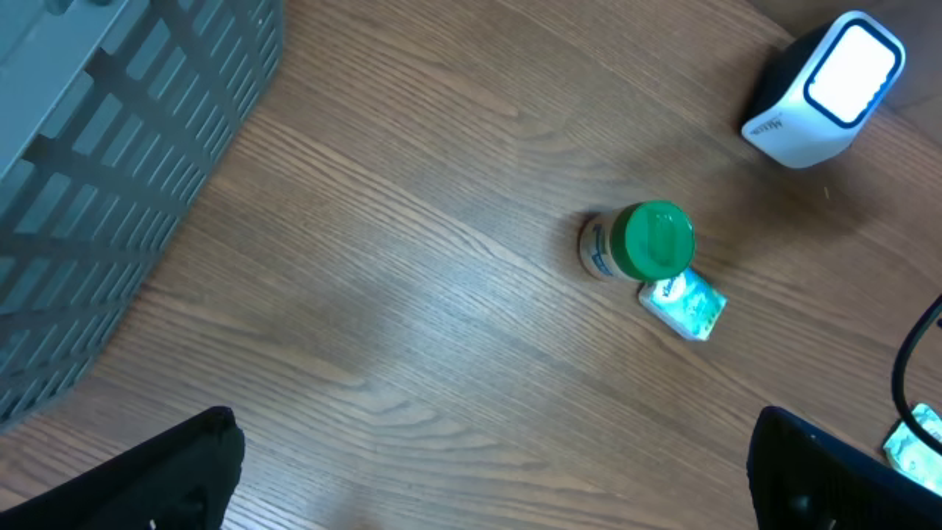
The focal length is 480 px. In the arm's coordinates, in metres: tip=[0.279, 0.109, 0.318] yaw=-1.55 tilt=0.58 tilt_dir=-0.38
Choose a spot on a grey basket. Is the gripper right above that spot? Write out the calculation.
Grey basket: at (136, 75)
Spot straight below the gripper: (375, 330)
Error right in the picture ≈ -0.110 m
Error up in the picture ≈ 0.115 m
Picture right, in the arm's axes = (cos(yaw), sin(yaw)) = (cos(-1.55), sin(-1.55)) = (0.021, -1.000)
Picture up, in the arm's axes = (-sin(yaw), cos(yaw)) = (1.000, 0.021)
Move = error right * picture right + error up * picture up = -0.110 * (0.021, -1.000) + 0.115 * (1.000, 0.021) = (0.113, 0.112) m
New position = tip + move = (0.279, 0.109) + (0.113, 0.112) = (0.392, 0.221) m
Distance to move = sqrt(0.113^2 + 0.112^2) = 0.159 m
Lined up (within 0.02 m)? 0.159 >= 0.02, so no
